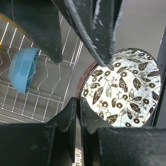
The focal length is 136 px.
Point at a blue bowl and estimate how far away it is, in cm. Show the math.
Location: (24, 74)
Edges: (17, 91), (27, 47)
Size in the image = sqrt((27 - 17)^2 + (91 - 47)^2) = 45 px
Actual size ≈ 10.3 cm
Depth = focal length * actual size / size in the image = 136 * 10.3 / 45 = 31.1 cm
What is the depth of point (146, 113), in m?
0.166
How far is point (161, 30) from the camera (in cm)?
37.7
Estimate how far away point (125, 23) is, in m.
0.386
